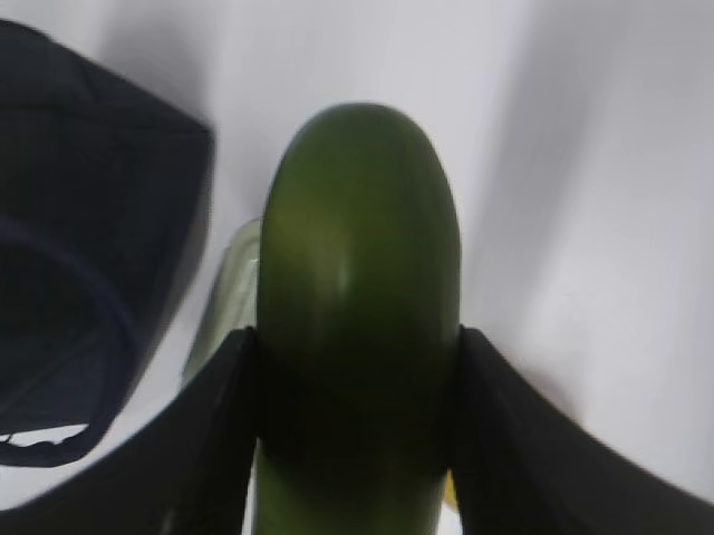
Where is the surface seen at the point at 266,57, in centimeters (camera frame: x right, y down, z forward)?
(-6.3, -12.9, 37.2)

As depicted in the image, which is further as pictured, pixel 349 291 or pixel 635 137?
pixel 635 137

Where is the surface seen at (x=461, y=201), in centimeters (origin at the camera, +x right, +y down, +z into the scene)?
(6.0, -2.7, 32.4)

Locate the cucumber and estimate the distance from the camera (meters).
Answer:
[357, 280], 0.092 meters

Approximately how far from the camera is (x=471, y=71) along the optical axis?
0.32 metres

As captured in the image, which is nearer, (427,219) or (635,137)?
(427,219)

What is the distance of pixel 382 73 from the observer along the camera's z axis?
1.117 feet

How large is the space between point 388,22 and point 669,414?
0.27 m

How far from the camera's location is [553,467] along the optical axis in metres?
0.07

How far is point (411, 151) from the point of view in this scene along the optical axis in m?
0.10

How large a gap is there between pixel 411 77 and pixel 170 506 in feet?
1.01

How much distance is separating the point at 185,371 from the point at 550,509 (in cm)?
36.9

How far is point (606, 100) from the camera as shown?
29.5cm

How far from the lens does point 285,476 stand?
10.3 cm

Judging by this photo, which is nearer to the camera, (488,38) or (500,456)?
(500,456)

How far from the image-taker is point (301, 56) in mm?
361

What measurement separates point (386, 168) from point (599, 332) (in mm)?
246

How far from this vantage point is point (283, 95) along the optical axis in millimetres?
367
